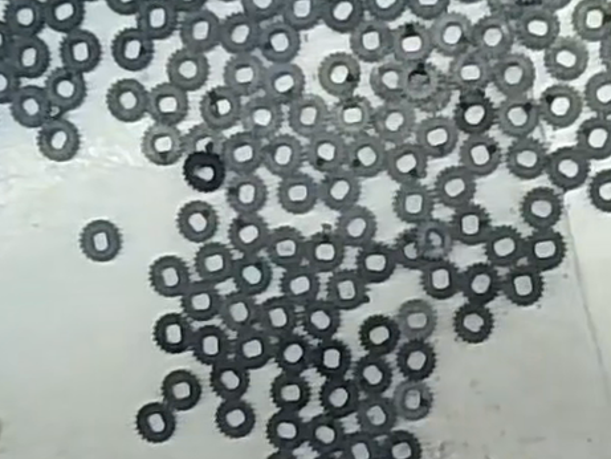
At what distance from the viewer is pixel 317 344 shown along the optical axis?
23.3 centimetres

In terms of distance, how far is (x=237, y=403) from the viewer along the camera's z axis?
23.7cm

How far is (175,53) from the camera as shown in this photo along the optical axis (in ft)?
0.775

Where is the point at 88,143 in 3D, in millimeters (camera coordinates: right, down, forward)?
(-55, -22, 240)

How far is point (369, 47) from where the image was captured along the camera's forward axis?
230 mm

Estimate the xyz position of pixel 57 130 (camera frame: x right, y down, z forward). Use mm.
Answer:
(-63, -25, 240)

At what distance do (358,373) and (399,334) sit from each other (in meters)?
0.015

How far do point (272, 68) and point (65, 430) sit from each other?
0.357 ft

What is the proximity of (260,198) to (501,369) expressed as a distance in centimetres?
7.5

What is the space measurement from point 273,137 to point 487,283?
0.065m

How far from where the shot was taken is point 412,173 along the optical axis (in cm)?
23.0

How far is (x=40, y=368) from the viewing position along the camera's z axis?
0.243 m

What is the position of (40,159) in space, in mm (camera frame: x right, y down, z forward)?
(-68, -18, 241)

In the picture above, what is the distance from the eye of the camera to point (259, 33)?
23.4 centimetres

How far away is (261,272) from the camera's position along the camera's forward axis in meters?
0.235

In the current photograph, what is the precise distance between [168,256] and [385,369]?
0.205 feet

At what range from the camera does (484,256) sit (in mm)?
228
